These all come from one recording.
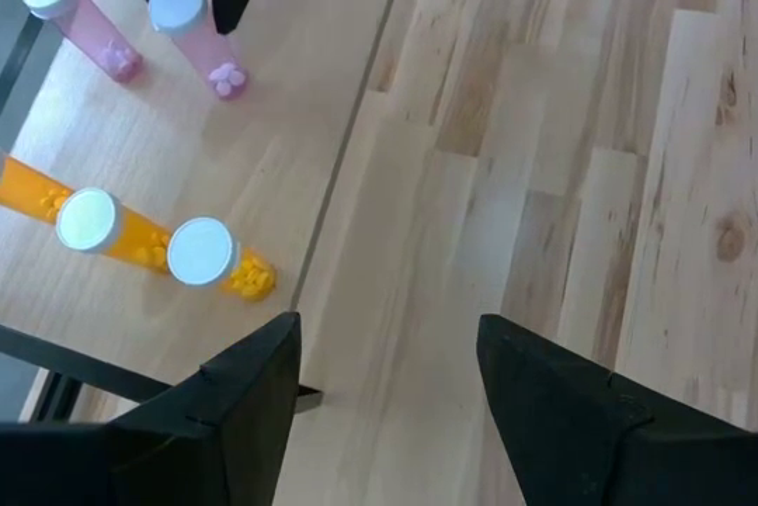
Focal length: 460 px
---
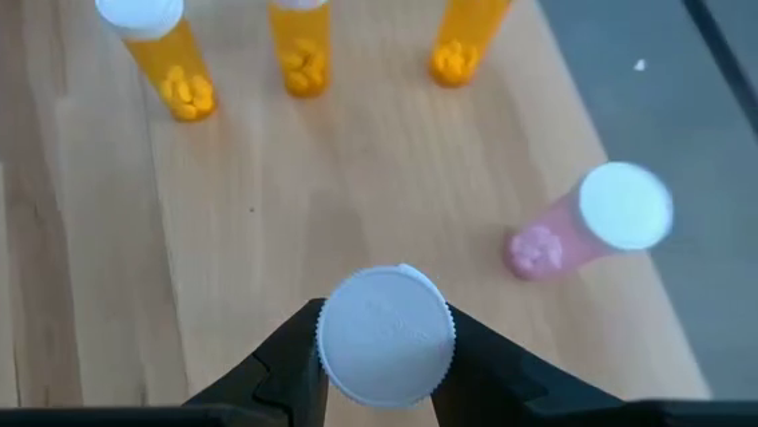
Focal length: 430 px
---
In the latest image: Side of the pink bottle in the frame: right.
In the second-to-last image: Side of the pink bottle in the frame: left.
